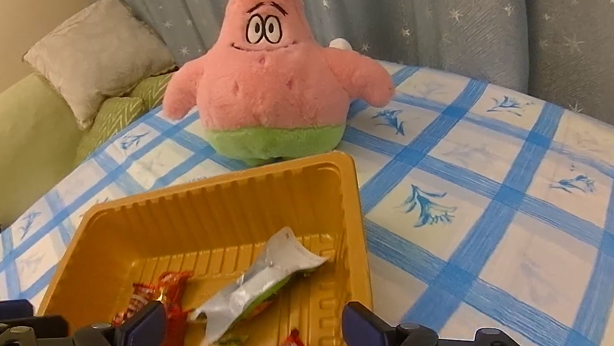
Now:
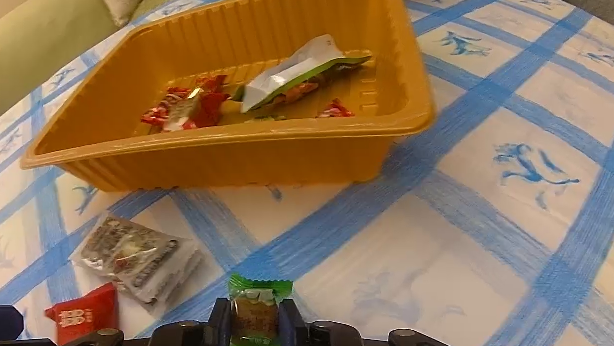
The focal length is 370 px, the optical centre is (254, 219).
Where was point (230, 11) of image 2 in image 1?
[184, 199]
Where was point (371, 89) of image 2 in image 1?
[330, 295]
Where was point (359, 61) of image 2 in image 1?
[318, 264]
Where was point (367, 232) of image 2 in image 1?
out of view
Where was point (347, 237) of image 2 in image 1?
out of view
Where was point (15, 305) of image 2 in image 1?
out of view
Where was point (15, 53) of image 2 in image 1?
out of view
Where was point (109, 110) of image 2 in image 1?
[80, 313]
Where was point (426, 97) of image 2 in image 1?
out of view
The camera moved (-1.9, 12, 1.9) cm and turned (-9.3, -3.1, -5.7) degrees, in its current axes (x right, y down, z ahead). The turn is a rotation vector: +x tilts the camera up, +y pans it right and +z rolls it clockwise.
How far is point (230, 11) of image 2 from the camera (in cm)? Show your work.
In image 1: (184, 199)
Lens distortion: too large to triangulate
Estimated depth ≈ 30.8 cm
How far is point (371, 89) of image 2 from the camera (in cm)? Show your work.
In image 1: (330, 295)
Lens distortion: too large to triangulate
Estimated depth ≈ 26.0 cm
